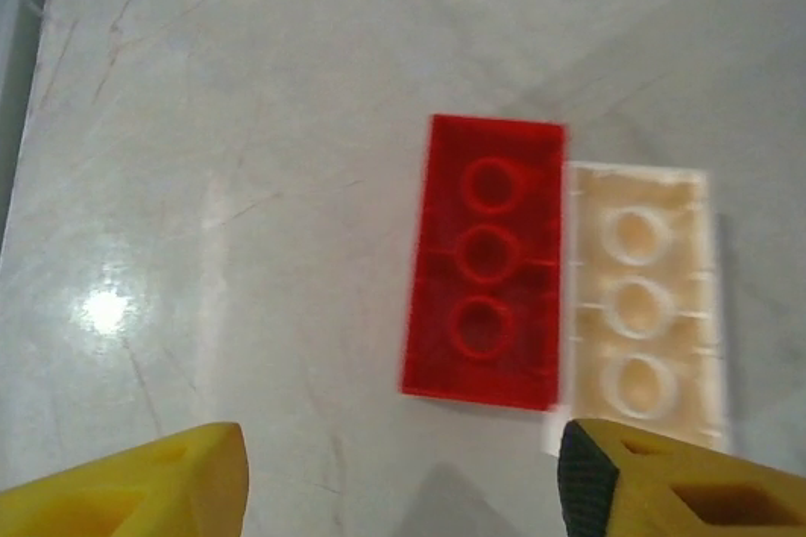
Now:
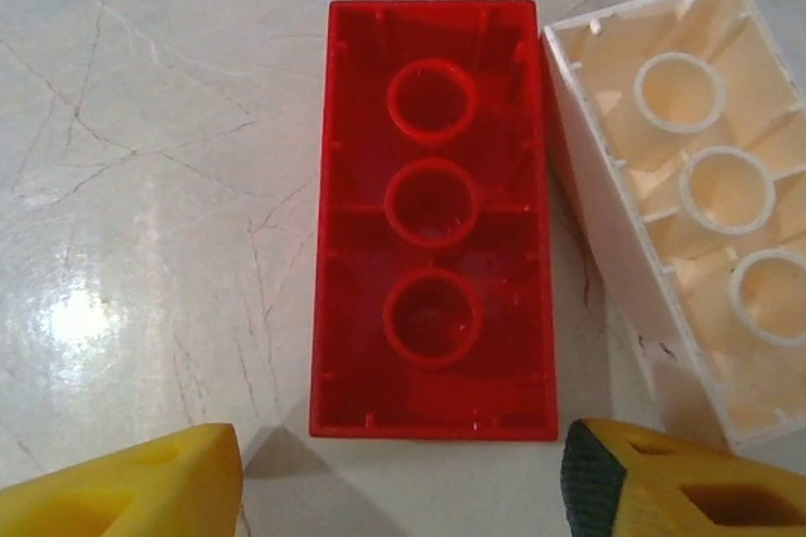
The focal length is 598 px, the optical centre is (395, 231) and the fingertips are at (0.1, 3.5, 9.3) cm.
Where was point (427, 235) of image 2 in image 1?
[481, 274]
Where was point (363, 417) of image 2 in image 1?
[432, 385]
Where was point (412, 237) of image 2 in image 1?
[471, 274]
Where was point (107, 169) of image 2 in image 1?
[258, 204]
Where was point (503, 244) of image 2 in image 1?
[531, 284]
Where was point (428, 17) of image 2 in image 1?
[495, 130]
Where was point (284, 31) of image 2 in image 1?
[389, 117]
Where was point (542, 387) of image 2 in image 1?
[549, 380]
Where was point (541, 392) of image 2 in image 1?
[547, 382]
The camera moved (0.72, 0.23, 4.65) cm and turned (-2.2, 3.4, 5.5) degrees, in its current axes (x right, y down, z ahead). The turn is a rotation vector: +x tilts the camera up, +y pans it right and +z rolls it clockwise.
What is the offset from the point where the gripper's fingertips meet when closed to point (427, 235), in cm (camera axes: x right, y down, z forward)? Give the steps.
Same point in image 1: (481, 274)
Lens distortion: small, but the parallax is too slight for a reliable depth
Depth ≈ 9.4 cm
Right of the camera = (x − centre x) × depth / focal length = (427 − 395) × 9.4 / 598 = 0.5 cm
Down from the camera = (y − centre y) × depth / focal length = (235 − 231) × 9.4 / 598 = 0.1 cm
From the fingertips = (right, down, depth) − fingertips = (0.5, 0.1, 9.4) − (0.1, 3.5, 9.3) = (0.4, -3.4, 0.1) cm
Between the fingers? no
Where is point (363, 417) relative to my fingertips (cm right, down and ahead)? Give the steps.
Same point in image 1: (432, 385)
Lens distortion: small
Without the rotation = (432, 385) rotated by (2.2, -3.4, -5.5) degrees = (410, 358)
Parallax in y = 358 − 417 = -59 px
Pixels from centre = 358 − 231 = 127 px
Depth = (focal length × move down − pixels from centre × move ahead) / parallax = (598 × 0.23 − 127 × 4.65) / (-59) = (137.54 − 590.55) / (-59) = -453.01 / (-59) = 7.7 cm
Right of the camera = (x − centre x) × depth / focal length = (363 − 395) × 7.7 / 598 = -0.4 cm
Down from the camera = (y − centre y) × depth / focal length = (417 − 231) × 7.7 / 598 = 2.4 cm
From the fingertips = (right, down, depth) − fingertips = (-0.4, 2.4, 7.7) − (0.1, 3.5, 9.3) = (-0.5, -1.1, -1.6) cm
Between the fingers? maybe
